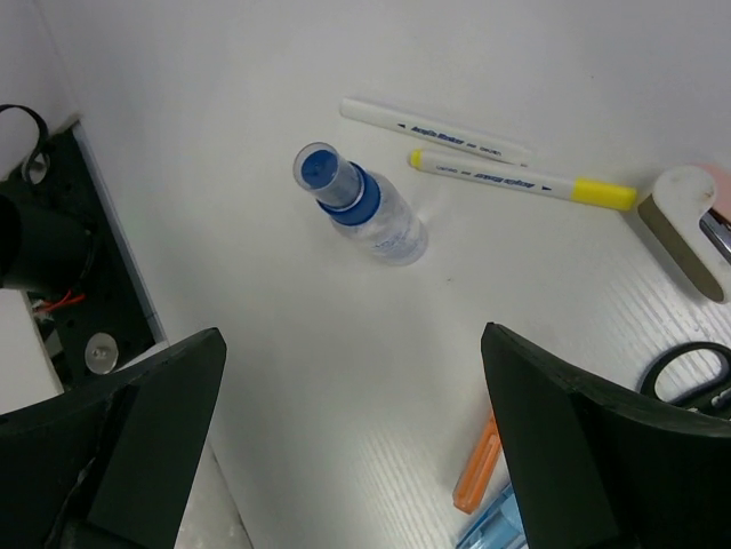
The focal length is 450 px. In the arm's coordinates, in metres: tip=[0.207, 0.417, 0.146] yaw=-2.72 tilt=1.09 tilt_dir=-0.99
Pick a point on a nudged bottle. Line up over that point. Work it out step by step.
Nudged bottle: at (360, 206)
Spot straight below the gripper: (421, 347)
Gap right in the picture ≈ -0.002 m
Gap up in the picture ≈ 0.050 m
Picture right, in the arm's axes = (cos(yaw), sin(yaw)) = (cos(-2.72), sin(-2.72)) = (-0.912, -0.409)
Picture up, in the arm's axes = (-sin(yaw), cos(yaw)) = (0.409, -0.912)
Move = gap right × picture right + gap up × picture up = -0.002 × (-0.912, -0.409) + 0.050 × (0.409, -0.912) = (0.022, -0.045) m
Goal = tip + move = (0.207, 0.417) + (0.022, -0.045) = (0.229, 0.372) m
Distance to move = √(0.022² + (-0.045)²) = 0.050 m
Lined up to begin with (within 0.02 m)? 0.050 ≥ 0.02, so no
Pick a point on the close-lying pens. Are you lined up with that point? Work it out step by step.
Close-lying pens: at (520, 183)
Spot straight below the gripper: (421, 347)
Gap right in the picture ≈ 0.060 m
Gap up in the picture ≈ 0.088 m
Picture right, in the arm's axes = (cos(yaw), sin(yaw)) = (cos(-2.72), sin(-2.72)) = (-0.912, -0.409)
Picture up, in the arm's axes = (-sin(yaw), cos(yaw)) = (0.409, -0.912)
Move = gap right × picture right + gap up × picture up = 0.060 × (-0.912, -0.409) + 0.088 × (0.409, -0.912) = (-0.019, -0.105) m
Goal = tip + move = (0.207, 0.417) + (-0.019, -0.105) = (0.188, 0.312) m
Distance to move = √((-0.019)² + (-0.105)²) = 0.107 m
Lined up (within 0.02 m)? 0.107 ≥ 0.02, so no
